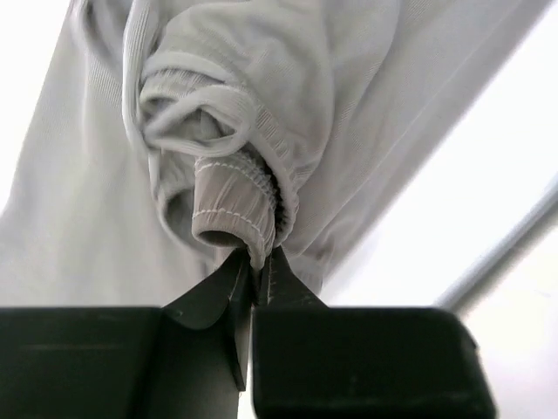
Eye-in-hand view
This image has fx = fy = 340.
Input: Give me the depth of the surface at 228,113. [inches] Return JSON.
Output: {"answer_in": 6.1}
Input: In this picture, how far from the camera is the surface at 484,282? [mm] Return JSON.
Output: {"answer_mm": 295}
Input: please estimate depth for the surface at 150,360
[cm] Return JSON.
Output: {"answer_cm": 3.4}
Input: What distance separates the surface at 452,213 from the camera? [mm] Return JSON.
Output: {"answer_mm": 257}
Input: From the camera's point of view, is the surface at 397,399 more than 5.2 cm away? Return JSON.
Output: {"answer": false}
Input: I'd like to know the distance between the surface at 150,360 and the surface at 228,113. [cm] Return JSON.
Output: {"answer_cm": 13.4}
